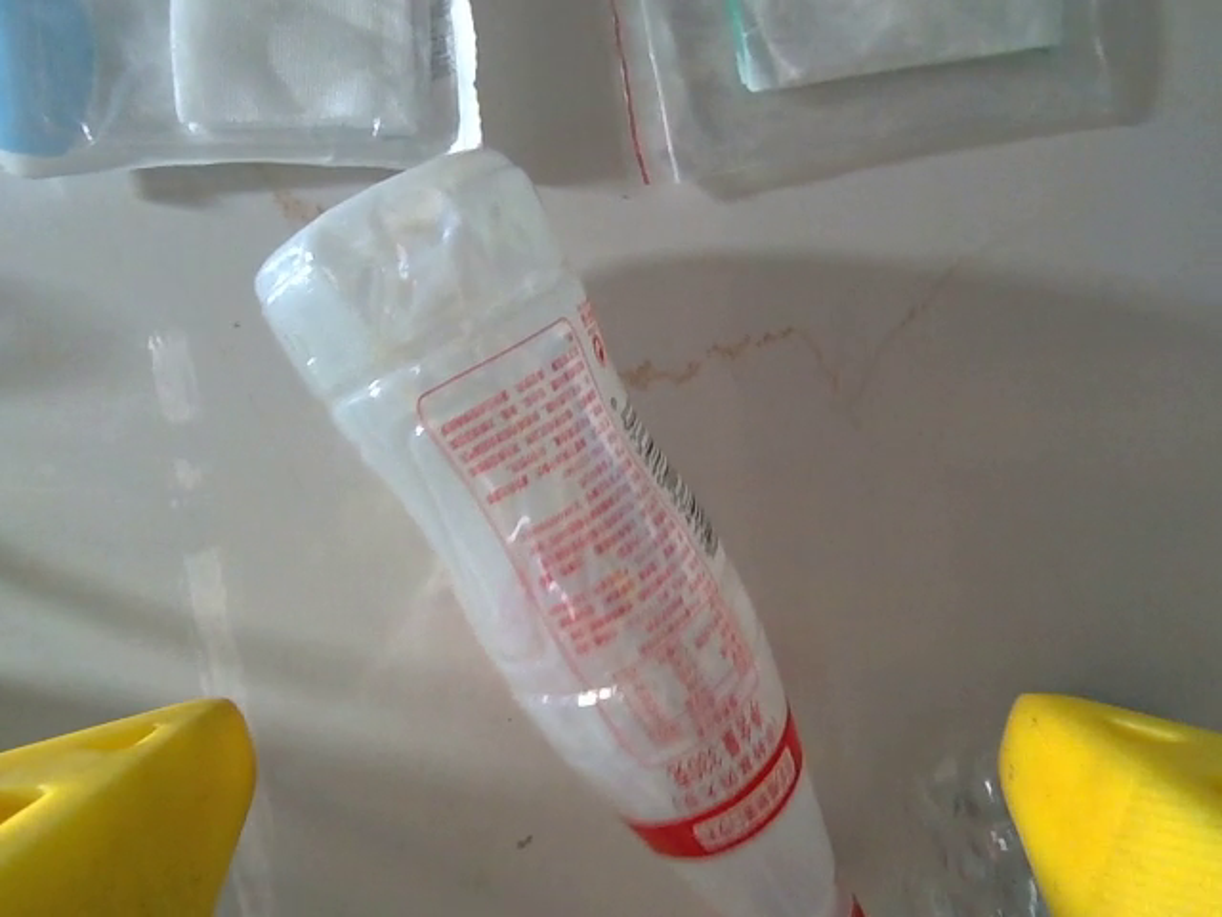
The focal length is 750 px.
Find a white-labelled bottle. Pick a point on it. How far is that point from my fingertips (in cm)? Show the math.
Where the fingertips would meet: pixel (624, 736), depth ≈ 9.4 cm
White-labelled bottle: pixel (426, 306), depth ≈ 11.7 cm
Forward = object depth − fingertip depth = 11.7 − 9.4 = 2.3 cm
Right of the fingertips ≈ -3.0 cm
Down from the fingertips ≈ -5.8 cm
Distance = √(forward² + right² + down²) = √(2.3² + (-3.0)² + (-5.8)²) = 6.9 cm
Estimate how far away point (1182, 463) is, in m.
0.210
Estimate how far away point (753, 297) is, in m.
0.188
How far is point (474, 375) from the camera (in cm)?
12.0
